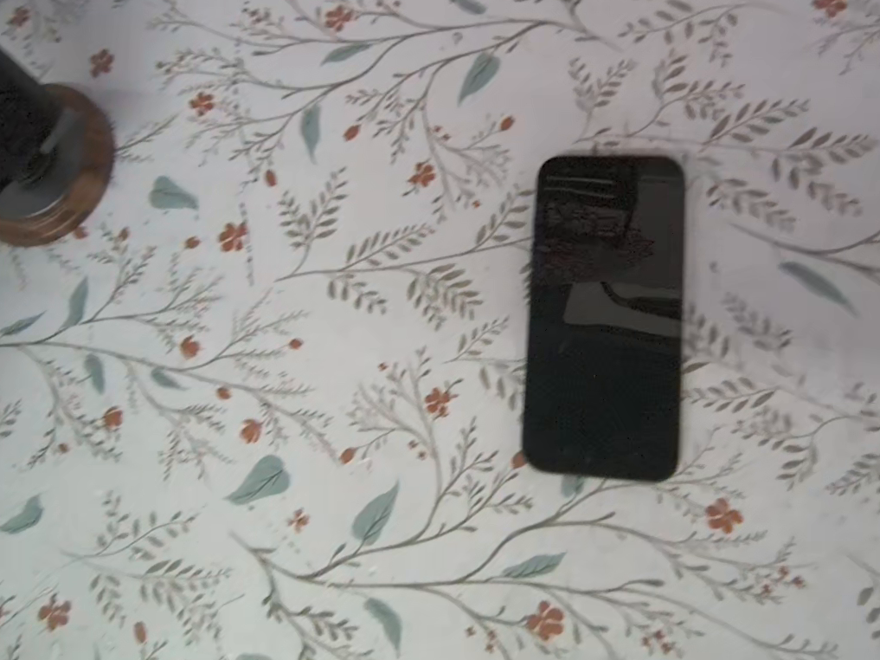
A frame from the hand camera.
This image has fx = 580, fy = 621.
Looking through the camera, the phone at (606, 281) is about 11 in away.
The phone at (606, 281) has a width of 3 in.
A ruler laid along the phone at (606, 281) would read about 6 in.
